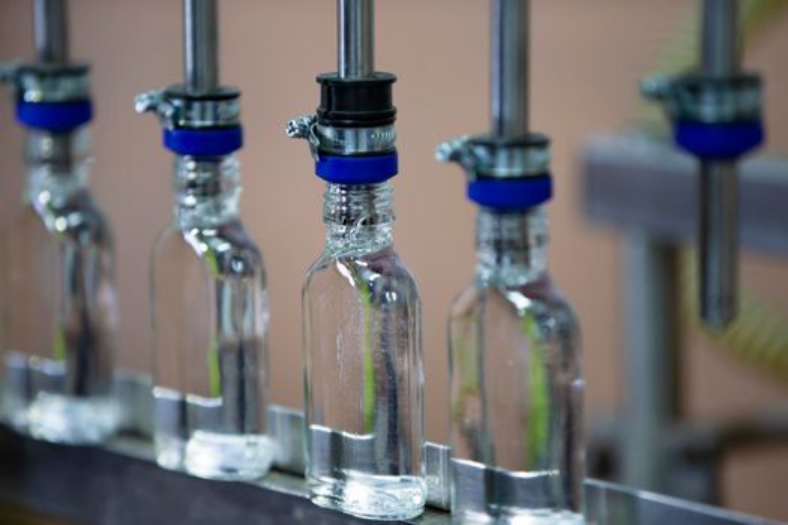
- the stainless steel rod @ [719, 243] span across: 0.5 in
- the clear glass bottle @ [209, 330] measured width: 1.6 in
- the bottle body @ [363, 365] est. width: 1.6 in
